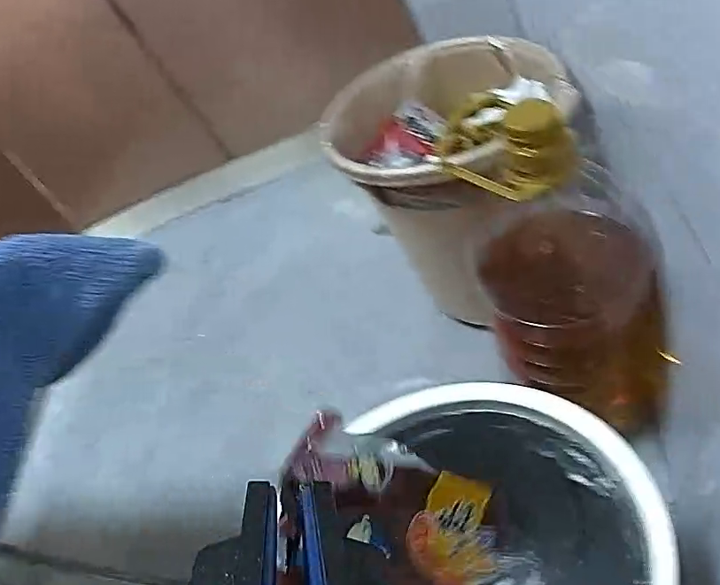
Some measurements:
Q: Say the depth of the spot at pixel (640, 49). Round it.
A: 28 cm
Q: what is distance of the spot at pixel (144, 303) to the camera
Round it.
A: 106 cm
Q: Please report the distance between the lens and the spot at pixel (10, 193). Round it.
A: 103 cm
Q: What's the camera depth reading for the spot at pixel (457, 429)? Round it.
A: 34 cm
